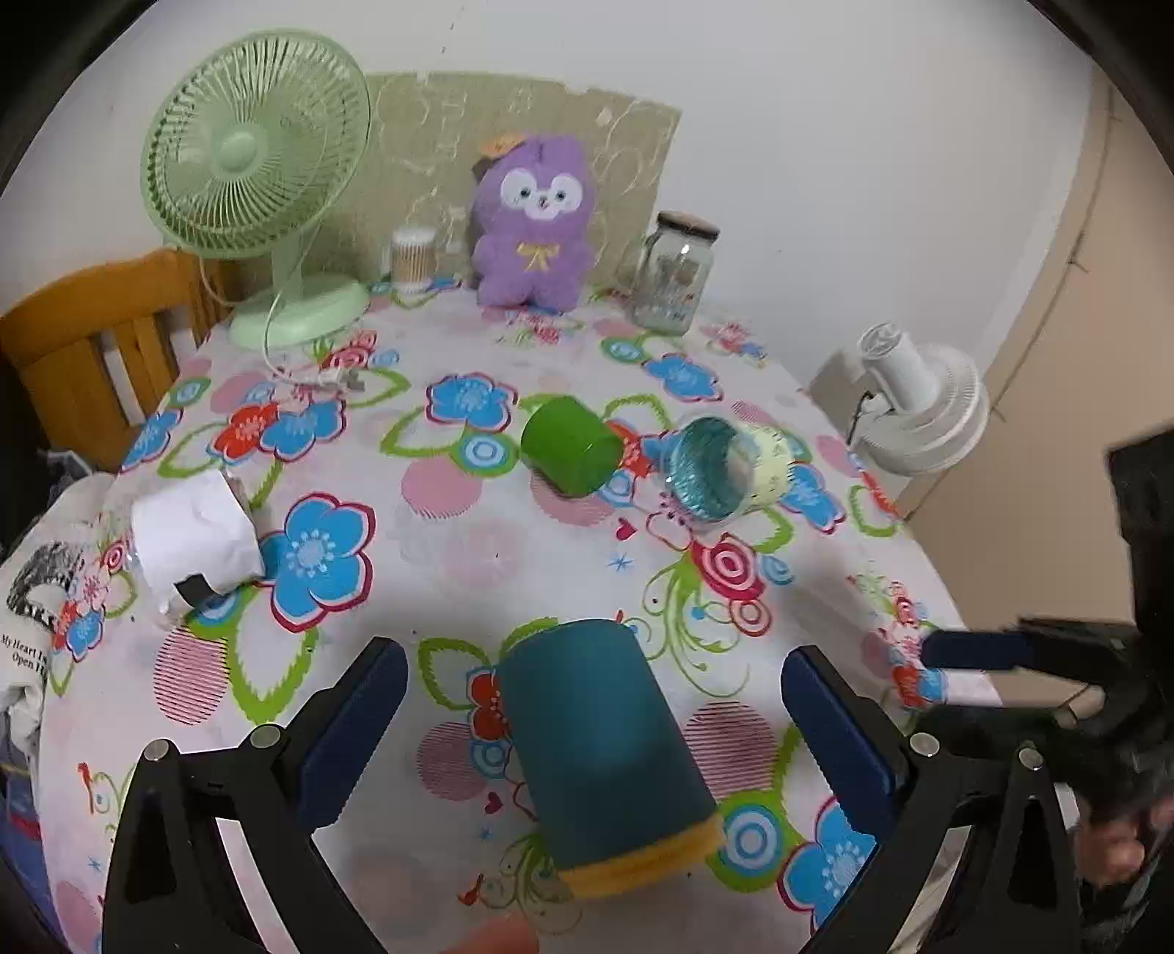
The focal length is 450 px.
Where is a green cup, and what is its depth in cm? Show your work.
Pixel: (573, 445)
Edge pixels: (533, 413), (607, 481)
Apparent span = √((607 - 533)² + (481 - 413)²) = 100 px
True span ≈ 6.5 cm
Distance = focal length × true span / apparent span = 450 × 6.5 / 100 = 29.2 cm
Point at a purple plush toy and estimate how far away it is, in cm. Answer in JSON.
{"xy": [533, 221], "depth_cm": 40.8}
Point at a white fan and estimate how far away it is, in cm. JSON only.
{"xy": [918, 397], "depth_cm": 61.0}
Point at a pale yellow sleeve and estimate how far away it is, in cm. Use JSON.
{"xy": [770, 467], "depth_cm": 27.2}
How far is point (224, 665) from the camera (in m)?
0.168
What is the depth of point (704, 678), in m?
0.227
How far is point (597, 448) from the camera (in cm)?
26.9
